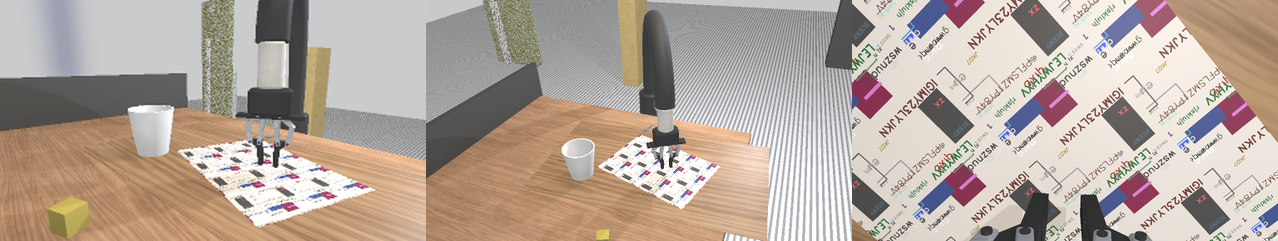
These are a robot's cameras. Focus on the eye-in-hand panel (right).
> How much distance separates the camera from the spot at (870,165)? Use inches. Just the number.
6.7
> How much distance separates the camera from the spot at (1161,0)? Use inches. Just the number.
6.0
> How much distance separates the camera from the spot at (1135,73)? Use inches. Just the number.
6.3
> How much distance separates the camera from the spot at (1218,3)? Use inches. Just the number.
6.0
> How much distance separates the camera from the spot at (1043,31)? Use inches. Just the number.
6.1
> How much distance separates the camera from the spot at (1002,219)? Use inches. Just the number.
7.0
